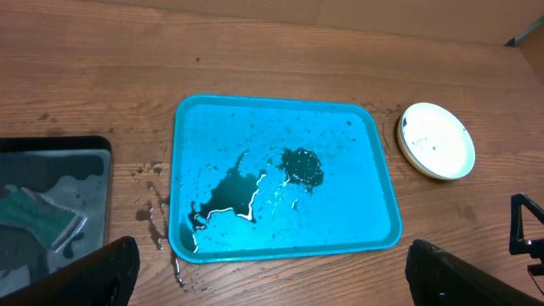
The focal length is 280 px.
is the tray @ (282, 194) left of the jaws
nope
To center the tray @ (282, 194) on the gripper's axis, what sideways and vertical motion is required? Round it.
2 centimeters right; 21 centimeters down
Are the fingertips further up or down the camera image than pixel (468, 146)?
down
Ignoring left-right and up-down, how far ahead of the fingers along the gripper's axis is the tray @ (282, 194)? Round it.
34 centimeters
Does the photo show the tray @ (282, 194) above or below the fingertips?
above
